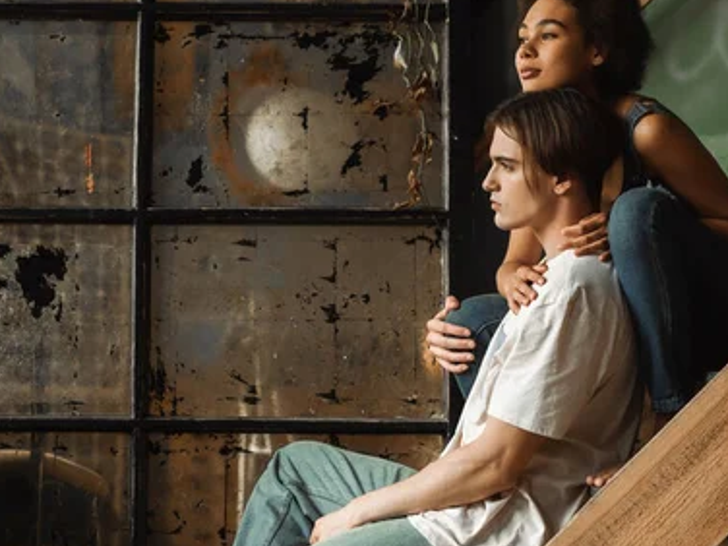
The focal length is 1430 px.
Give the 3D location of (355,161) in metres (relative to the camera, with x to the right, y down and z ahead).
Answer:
(-0.02, -0.28, 3.54)

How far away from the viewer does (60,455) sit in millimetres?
3525

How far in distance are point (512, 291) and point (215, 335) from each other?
133 cm

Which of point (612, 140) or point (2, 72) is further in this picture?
point (2, 72)

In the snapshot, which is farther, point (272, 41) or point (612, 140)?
point (272, 41)

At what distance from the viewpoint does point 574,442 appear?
89.3 inches

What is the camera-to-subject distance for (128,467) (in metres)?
3.52

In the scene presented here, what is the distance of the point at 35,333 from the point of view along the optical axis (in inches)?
139

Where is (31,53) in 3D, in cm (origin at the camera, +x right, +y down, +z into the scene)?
(-83, -55, 356)

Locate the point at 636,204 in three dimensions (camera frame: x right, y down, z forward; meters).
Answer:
(0.43, -0.11, 2.25)

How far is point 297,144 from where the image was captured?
3.55 m

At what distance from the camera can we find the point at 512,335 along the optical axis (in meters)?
2.22

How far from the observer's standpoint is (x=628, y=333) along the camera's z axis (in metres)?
2.25

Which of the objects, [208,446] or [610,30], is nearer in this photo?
[610,30]

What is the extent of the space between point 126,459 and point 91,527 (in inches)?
7.2

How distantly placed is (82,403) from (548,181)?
159 cm

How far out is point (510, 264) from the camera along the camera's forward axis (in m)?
2.74

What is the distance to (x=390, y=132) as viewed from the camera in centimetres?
354

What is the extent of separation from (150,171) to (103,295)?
327 mm

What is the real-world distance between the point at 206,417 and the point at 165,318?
26 cm

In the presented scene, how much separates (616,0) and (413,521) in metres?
1.16
